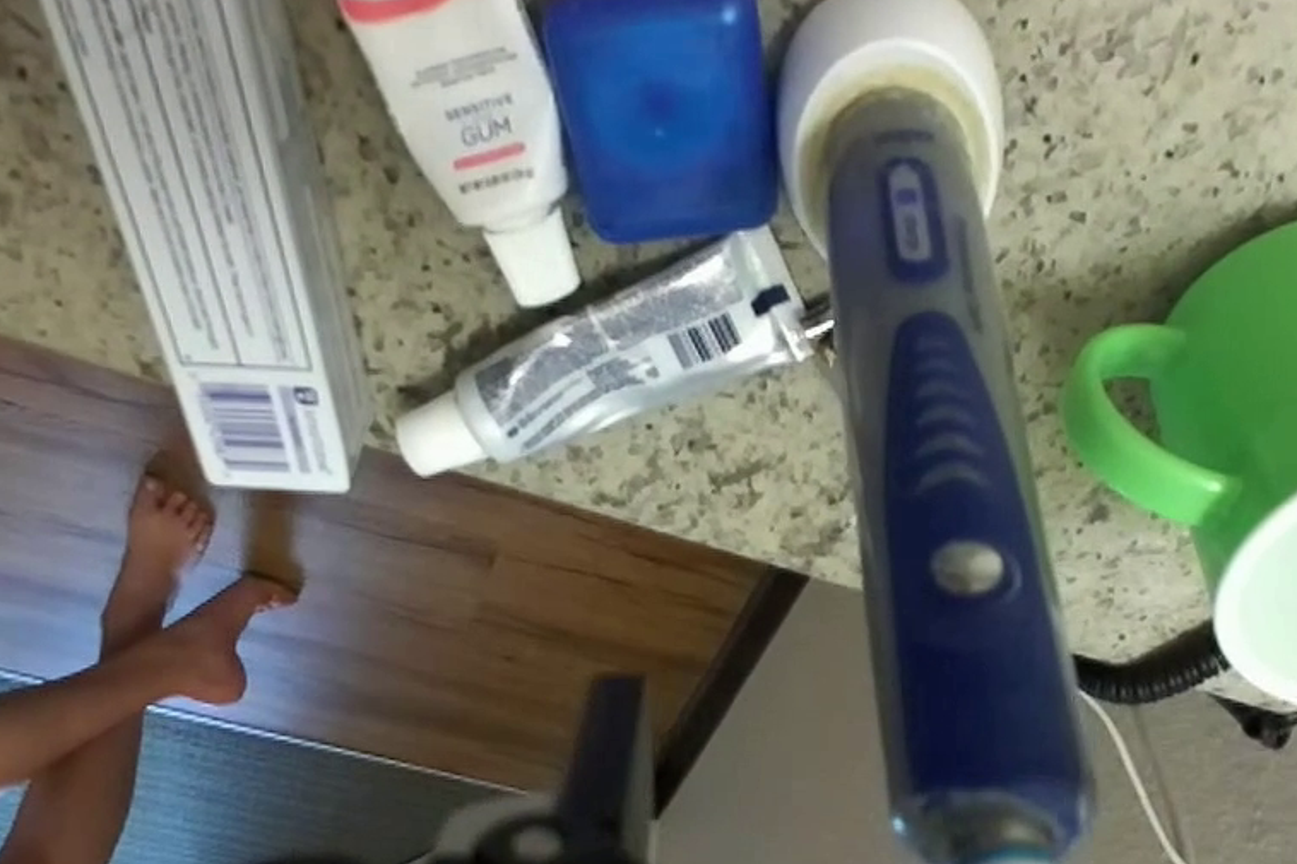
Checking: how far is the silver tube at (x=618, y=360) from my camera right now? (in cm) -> Close to 29.8cm.
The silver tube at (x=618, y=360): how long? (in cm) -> around 10.1cm
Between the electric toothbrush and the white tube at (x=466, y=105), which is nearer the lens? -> It's the electric toothbrush.
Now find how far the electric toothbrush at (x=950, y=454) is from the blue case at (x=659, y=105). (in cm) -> Looks like 11.7cm.
